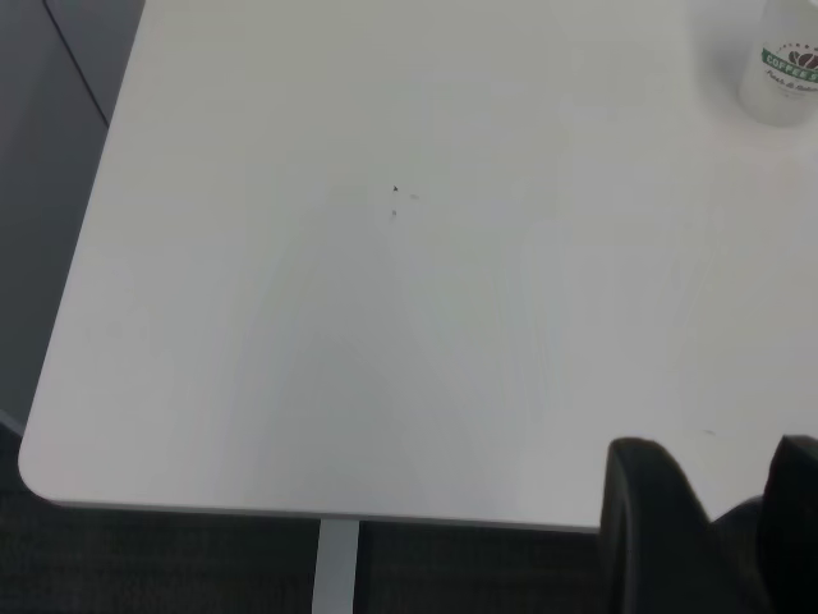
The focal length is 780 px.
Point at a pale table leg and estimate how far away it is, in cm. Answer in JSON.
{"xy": [336, 571], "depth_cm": 114.9}
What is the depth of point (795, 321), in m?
0.520
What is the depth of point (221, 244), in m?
0.543
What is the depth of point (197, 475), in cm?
47.0
